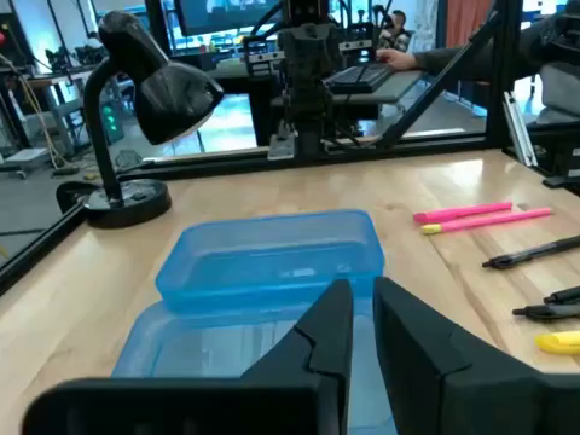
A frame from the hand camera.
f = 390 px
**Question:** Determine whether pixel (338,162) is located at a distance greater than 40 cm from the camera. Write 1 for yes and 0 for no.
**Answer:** 1

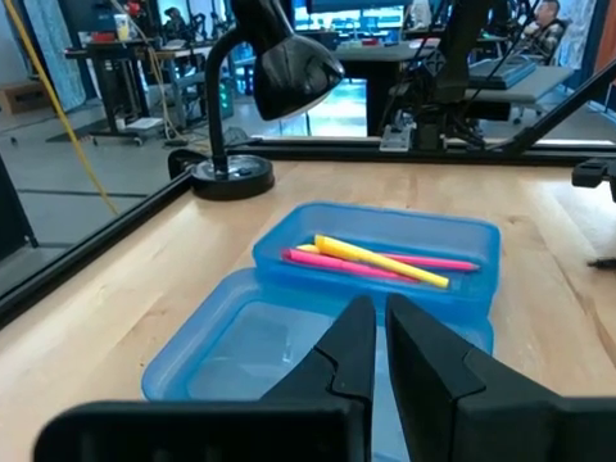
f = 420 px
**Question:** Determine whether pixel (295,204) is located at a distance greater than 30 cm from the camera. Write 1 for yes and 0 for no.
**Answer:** 1

